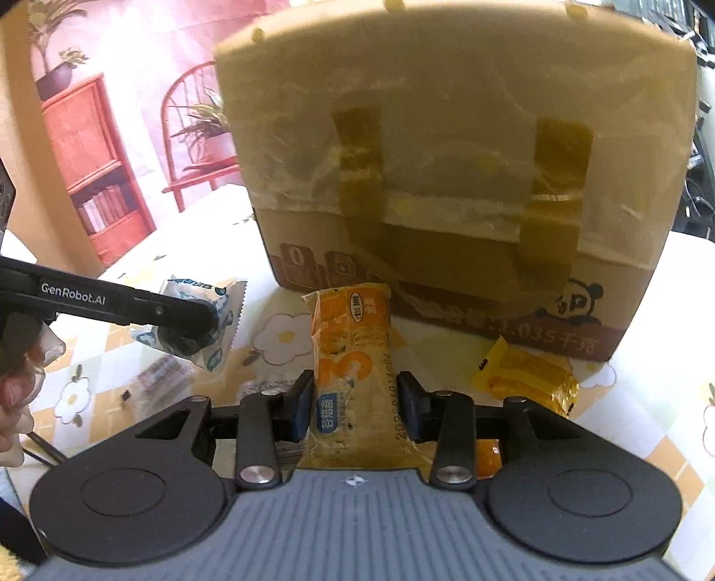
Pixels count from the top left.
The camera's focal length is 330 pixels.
Which sits further from the lens, the spot at (473, 376) or the spot at (584, 193)?
Answer:
The spot at (473, 376)
How far is the spot at (205, 262) from me, looking through this camera?
Answer:
~355 mm
Would you say the spot at (617, 159) is behind the spot at (615, 330), depth-wise, from the camera's view? Yes or no?
Answer:
No
If you stretched a string from the spot at (617, 159) straight to the spot at (615, 330), how long would it be?
Answer:
~107 mm
What's the range from the camera to the spot at (319, 276)?
Answer:
~253 mm
What's the z-distance of the spot at (587, 166) from the camera?
Answer:
~115 mm
